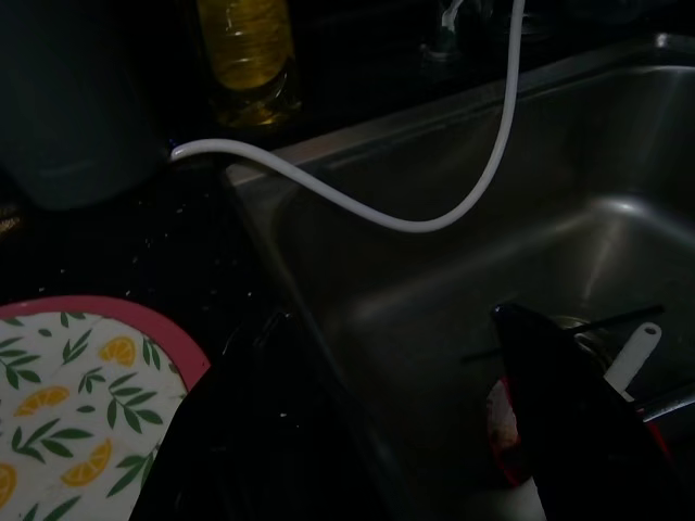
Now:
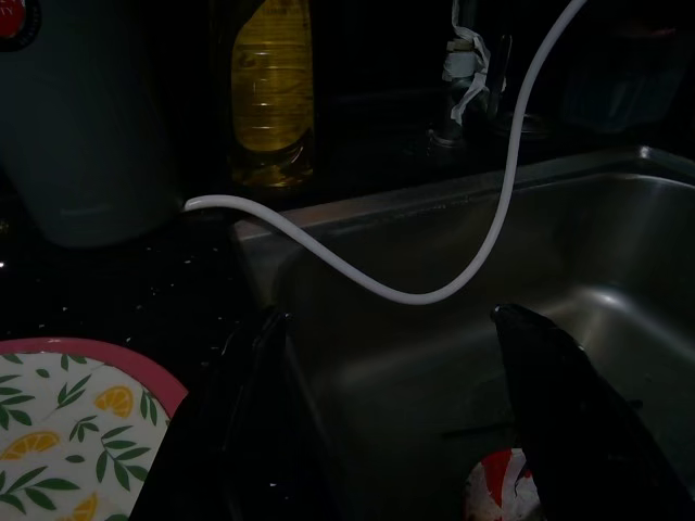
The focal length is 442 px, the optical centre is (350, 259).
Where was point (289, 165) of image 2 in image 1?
[274, 100]
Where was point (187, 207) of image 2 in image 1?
[173, 157]
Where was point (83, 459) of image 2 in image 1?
[93, 409]
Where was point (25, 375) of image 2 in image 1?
[28, 336]
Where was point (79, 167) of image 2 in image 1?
[50, 123]
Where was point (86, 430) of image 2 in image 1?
[93, 381]
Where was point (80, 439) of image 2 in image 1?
[89, 390]
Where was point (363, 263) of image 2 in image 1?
[364, 195]
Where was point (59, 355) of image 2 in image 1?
[58, 314]
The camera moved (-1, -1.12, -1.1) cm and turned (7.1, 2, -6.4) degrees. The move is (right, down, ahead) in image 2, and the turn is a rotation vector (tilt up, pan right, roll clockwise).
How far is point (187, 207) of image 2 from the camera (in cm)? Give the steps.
Match in image 1: (173, 157)
Lens distortion: small
Without the rotation = (173, 157) rotated by (-7.1, -2, 6.4) degrees = (169, 193)
Disparity in x = 169 - 187 = -18 px
Pixels from centre = 169 - 350 = -181 px
Depth = (focal length * move right - pixels from centre * move ahead) / disparity = (442 * (-1) - (-181) * (-1.1)) / (-18) = (-442 - 199.1) / (-18) = -641.1 / (-18) = 35.6 cm
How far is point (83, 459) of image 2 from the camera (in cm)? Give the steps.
Match in image 1: (93, 409)
Lens distortion: small
Without the rotation = (93, 409) rotated by (-7.1, -2, 6.4) degrees = (39, 444)
Disparity in x = 39 - 83 = -44 px
Pixels from centre = 39 - 350 = -311 px
Depth = (focal length * move right - pixels from centre * move ahead) / disparity = (442 * (-1) - (-311) * (-1.1)) / (-44) = (-442 - 342.1) / (-44) = -784.1 / (-44) = 17.8 cm
